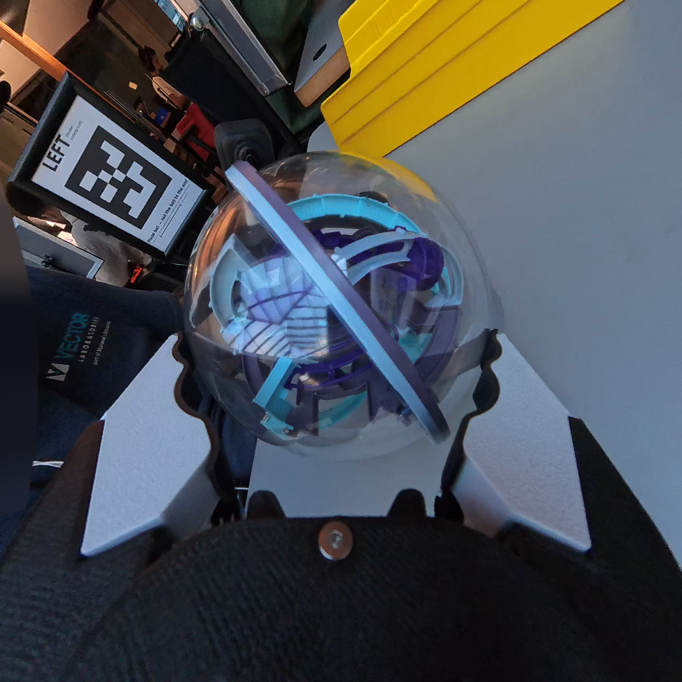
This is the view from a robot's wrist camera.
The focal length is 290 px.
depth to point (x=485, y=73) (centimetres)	30.2
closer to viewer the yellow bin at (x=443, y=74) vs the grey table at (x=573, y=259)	grey table
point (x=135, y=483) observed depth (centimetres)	6.3
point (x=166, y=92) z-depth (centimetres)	364.9
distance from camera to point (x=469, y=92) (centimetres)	31.9
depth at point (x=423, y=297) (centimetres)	10.7
